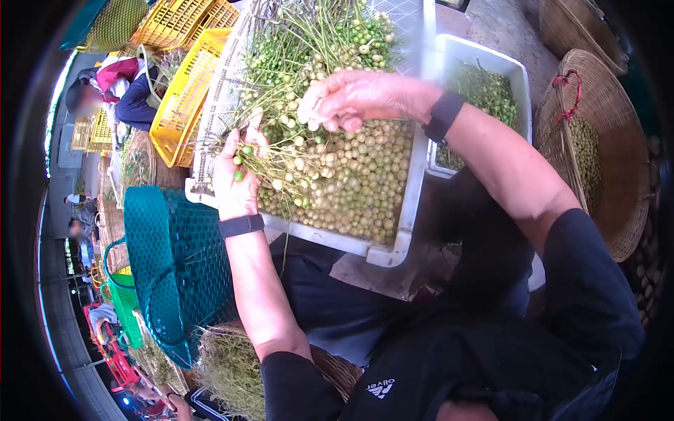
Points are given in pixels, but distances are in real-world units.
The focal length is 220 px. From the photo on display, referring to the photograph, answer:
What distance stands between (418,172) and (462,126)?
13.7 cm

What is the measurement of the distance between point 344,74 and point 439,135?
0.417 ft

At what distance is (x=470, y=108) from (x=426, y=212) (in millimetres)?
503

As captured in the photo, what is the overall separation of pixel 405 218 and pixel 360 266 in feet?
1.408

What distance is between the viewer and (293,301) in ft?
1.044

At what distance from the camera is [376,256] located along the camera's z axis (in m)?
0.335

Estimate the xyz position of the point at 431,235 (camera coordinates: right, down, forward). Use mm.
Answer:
(287, 90, 652)

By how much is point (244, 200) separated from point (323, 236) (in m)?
0.164

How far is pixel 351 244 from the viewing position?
0.371m

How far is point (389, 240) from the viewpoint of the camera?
0.366 metres

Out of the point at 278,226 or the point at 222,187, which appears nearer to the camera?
the point at 222,187

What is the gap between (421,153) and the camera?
31.4 centimetres

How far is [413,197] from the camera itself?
328 millimetres

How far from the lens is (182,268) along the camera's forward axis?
0.438 meters

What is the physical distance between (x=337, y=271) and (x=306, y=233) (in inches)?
15.73

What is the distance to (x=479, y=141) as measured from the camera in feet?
0.585

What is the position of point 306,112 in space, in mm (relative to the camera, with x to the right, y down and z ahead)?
(-46, -121, 253)

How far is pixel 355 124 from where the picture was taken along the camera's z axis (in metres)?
0.243

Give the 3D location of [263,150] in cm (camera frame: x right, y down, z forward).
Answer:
(-11.0, -7.9, 28.0)
